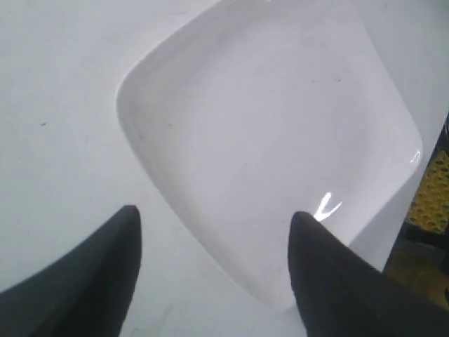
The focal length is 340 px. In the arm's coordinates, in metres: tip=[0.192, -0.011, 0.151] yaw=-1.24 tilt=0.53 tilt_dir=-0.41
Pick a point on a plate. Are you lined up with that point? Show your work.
Plate: at (280, 126)
Where the gripper would land: (147, 201)
Gap right in the image: about 0.113 m
Gap up in the image: about 0.062 m
Image right, in the arm's axes = (cos(yaw), sin(yaw)) = (cos(-1.24), sin(-1.24)) = (0.325, -0.946)
Image up, in the arm's axes = (-sin(yaw), cos(yaw)) = (0.946, 0.325)
Move = gap right * image right + gap up * image up = 0.113 * (0.325, -0.946) + 0.062 * (0.946, 0.325) = (0.095, -0.087) m
New position = tip + move = (0.192, -0.011) + (0.095, -0.087) = (0.287, -0.098) m
Distance to move = sqrt(0.095^2 + (-0.087)^2) = 0.129 m
Lined up (within 0.02 m)? 0.129 >= 0.02, so no
